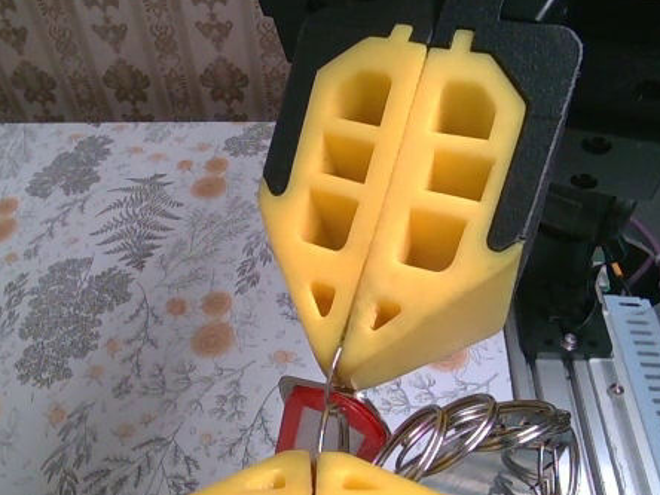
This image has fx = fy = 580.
closest to cam between the point at (504,399) and the point at (320,76)?
(A) the point at (504,399)
(B) the point at (320,76)
-> B
What is the depth value of the point at (243,211)?
(A) 25.0 in
(B) 16.3 in
-> A
which one is more distant the point at (31,0) or the point at (589,402)
(A) the point at (31,0)
(B) the point at (589,402)
-> A
depth from camera for the point at (15,213)
(A) 6.4 in
(B) 25.6 in
(C) 12.8 in
(D) 3.2 in
-> B
depth of the point at (88,320)
(A) 21.0 in
(B) 5.3 in
(C) 10.6 in
-> A
